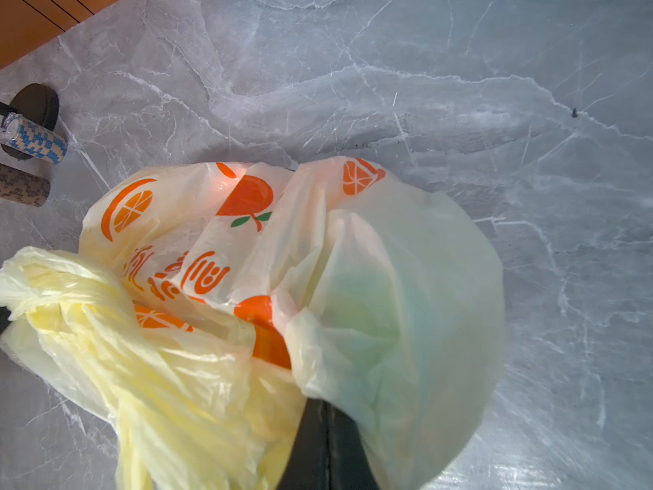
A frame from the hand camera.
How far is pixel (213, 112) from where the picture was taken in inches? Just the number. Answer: 12.1
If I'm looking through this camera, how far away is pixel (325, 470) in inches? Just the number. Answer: 2.5
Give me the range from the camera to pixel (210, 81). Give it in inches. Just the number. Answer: 12.5
